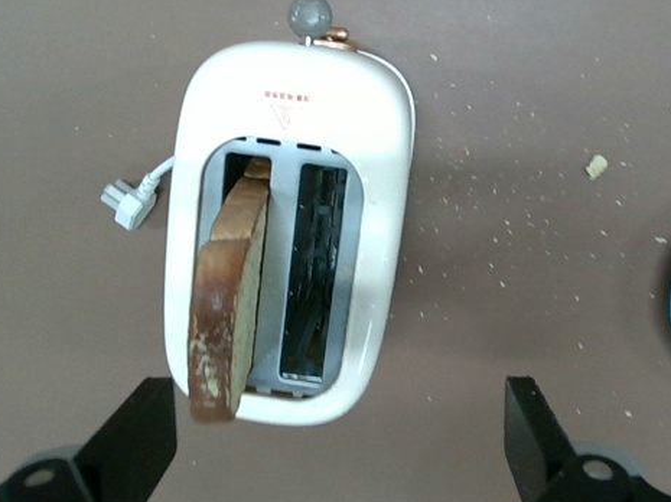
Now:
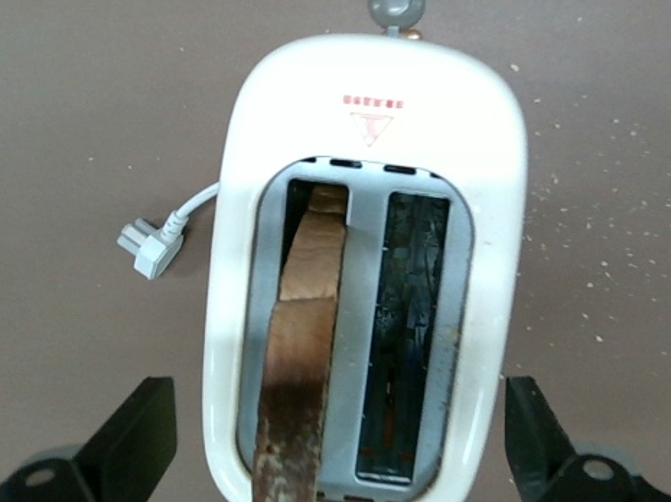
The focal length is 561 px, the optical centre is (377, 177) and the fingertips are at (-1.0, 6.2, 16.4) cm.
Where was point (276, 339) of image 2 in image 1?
[202, 265]
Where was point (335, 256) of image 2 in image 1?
[254, 210]
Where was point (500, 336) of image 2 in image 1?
[386, 273]
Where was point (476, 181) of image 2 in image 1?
[365, 156]
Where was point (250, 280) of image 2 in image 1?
[197, 229]
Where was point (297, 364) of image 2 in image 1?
[216, 281]
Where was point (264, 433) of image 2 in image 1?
[194, 326]
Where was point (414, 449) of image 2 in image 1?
[323, 356]
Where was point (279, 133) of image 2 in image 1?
[218, 117]
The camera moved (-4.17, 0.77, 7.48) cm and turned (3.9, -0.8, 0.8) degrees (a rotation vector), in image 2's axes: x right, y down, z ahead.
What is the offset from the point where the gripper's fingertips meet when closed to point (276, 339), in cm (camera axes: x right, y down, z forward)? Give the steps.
In image 1: (202, 265)
Lens distortion: small
Corrected for the turn = (202, 265) rotated by (-3.9, 0.8, -0.8) degrees = (210, 307)
Shift in x = 210 − 276 = -66 px
Pixels from centre = 210 − 377 = -167 px
Depth = (focal length × move right − pixels from centre × move ahead) ÷ shift = (561 × (-4.17) − (-167) × 7.48) ÷ (-66) = (-2339.37 − (-1249.16)) ÷ (-66) = -1090.21 ÷ (-66) = 16.5 cm
Right of the camera = (x − centre x) × depth ÷ focal length = (276 − 377) × 16.5 ÷ 561 = -3.0 cm
Down from the camera = (y − centre y) × depth ÷ focal length = (339 − 177) × 16.5 ÷ 561 = 4.8 cm
Offset = (right, down, depth) − fingertips = (-3.0, 4.8, 16.5) − (-1.0, 6.2, 16.4) = (-2.0, -1.4, 0.1) cm
Between the fingers? maybe
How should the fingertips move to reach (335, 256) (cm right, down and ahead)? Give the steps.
In image 1: (254, 210)
Lens distortion: small
Corrected for the turn = (254, 210) rotated by (-3.9, 0.8, -0.8) degrees = (262, 250)
Shift in x = 262 − 335 = -73 px
Pixels from centre = 262 − 377 = -115 px
Depth = (focal length × move right − pixels from centre × move ahead) ÷ shift = (561 × (-4.17) − (-115) × 7.48) ÷ (-73) = (-2339.37 − (-860.2)) ÷ (-73) = -1479.17 ÷ (-73) = 20.3 cm
Right of the camera = (x − centre x) × depth ÷ focal length = (335 − 377) × 20.3 ÷ 561 = -1.5 cm
Down from the camera = (y − centre y) × depth ÷ focal length = (256 − 177) × 20.3 ÷ 561 = 2.9 cm
Offset = (right, down, depth) − fingertips = (-1.5, 2.9, 20.3) − (-1.0, 6.2, 16.4) = (-0.5, -3.3, 3.9) cm
Between the fingers? no
